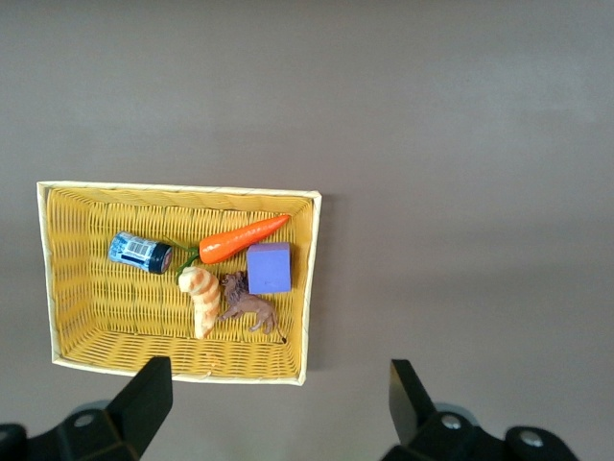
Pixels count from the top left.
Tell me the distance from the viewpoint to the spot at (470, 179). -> The camera is 56.5cm from the spot at (470, 179).
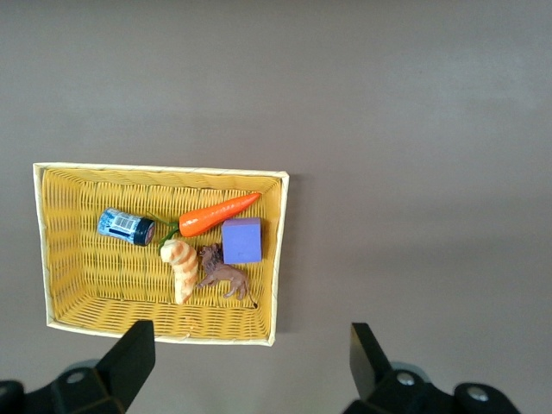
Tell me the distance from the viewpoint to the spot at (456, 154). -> The camera is 56.3cm from the spot at (456, 154).
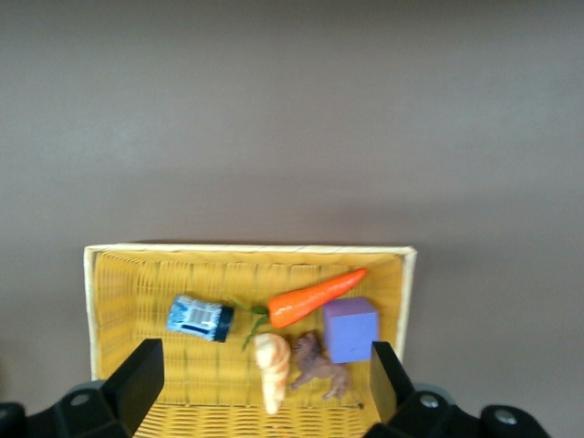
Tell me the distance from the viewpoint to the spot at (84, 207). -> The camera is 46.4cm from the spot at (84, 207).
